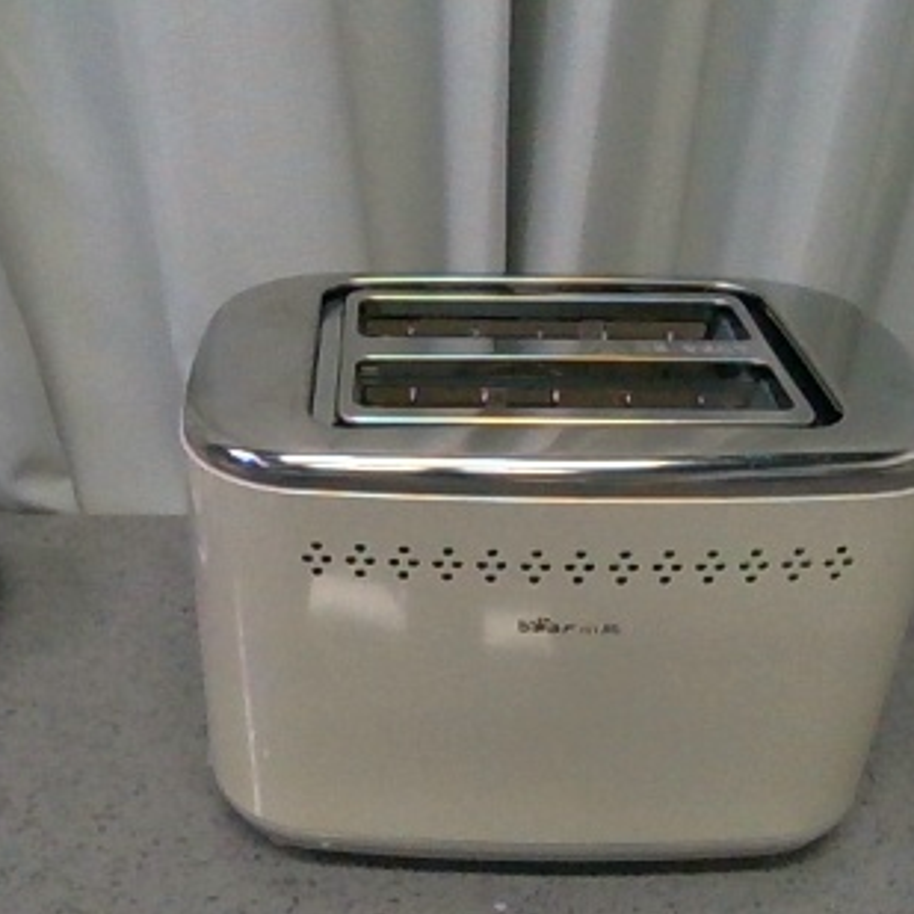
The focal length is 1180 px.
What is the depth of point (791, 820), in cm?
41.7
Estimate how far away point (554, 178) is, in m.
0.564
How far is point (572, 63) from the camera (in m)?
0.534
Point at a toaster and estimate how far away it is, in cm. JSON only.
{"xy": [563, 551], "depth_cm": 35.2}
